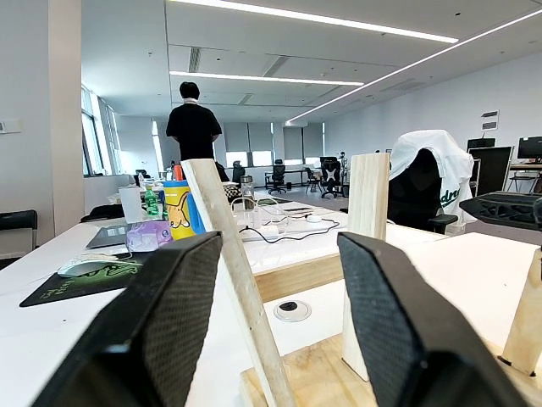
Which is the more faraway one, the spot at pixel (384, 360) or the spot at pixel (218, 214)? The spot at pixel (218, 214)
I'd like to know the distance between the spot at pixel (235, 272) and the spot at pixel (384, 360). 0.132 m
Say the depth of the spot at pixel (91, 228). 1.136 m
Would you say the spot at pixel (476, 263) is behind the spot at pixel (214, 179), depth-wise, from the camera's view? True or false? True
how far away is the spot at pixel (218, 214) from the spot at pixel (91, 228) 1.231 m
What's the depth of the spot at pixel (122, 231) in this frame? 1.015 m
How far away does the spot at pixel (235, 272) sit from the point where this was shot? 0.183 m
